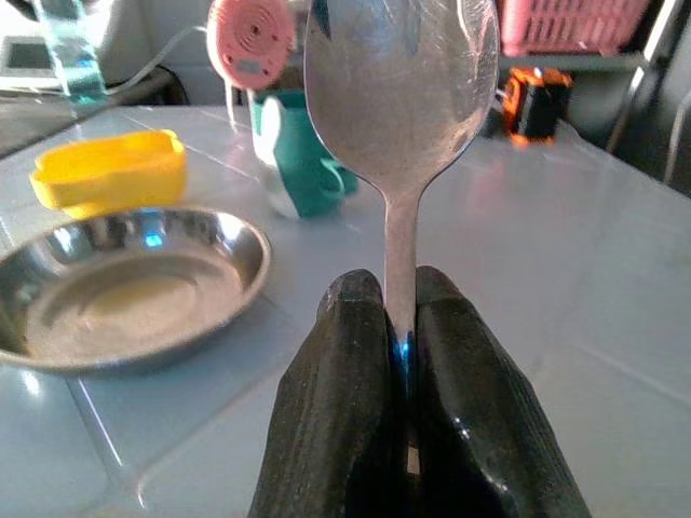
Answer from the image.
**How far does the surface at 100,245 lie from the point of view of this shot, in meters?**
0.300 m

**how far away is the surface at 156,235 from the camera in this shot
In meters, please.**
0.309 m

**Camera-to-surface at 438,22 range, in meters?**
0.109 m

